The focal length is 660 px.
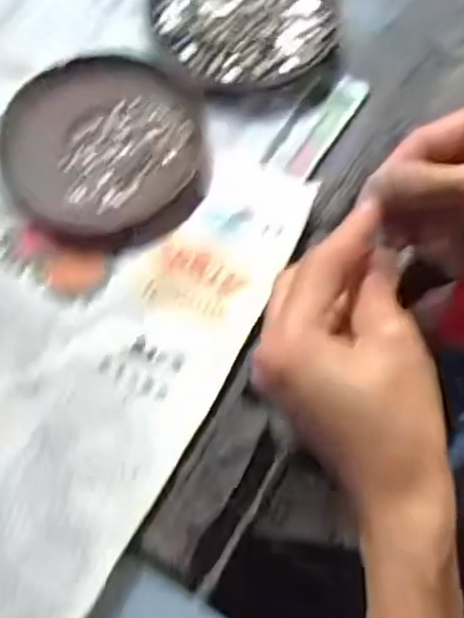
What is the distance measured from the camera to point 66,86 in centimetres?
37.5

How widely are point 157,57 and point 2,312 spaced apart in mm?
169

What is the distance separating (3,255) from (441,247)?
0.719ft

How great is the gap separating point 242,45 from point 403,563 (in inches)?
11.31

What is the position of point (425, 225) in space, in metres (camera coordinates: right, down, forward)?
(0.086, -0.037, 0.291)

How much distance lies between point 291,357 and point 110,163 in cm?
18.3

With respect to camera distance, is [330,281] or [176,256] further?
[176,256]

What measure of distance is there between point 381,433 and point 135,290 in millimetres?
155

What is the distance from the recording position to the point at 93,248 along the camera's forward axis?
0.351 meters

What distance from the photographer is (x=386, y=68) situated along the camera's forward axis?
384 millimetres

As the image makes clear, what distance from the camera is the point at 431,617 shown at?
219 mm

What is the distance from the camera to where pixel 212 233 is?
0.349m

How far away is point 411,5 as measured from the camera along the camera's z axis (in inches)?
15.75

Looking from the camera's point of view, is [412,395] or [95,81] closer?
[412,395]

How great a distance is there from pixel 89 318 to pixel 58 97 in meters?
0.135

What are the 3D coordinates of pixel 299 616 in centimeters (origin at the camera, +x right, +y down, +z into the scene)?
(4.9, 22.4, 47.6)

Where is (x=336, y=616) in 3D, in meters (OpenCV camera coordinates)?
(0.076, 0.225, 0.477)

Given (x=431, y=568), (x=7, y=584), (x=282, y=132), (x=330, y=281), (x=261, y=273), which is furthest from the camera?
(x=282, y=132)

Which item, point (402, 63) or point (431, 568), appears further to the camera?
point (402, 63)

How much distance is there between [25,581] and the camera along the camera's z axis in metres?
0.292

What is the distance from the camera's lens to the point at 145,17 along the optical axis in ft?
1.280

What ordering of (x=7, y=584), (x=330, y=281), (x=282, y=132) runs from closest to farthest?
(x=330, y=281), (x=7, y=584), (x=282, y=132)

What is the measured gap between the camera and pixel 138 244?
0.350 meters
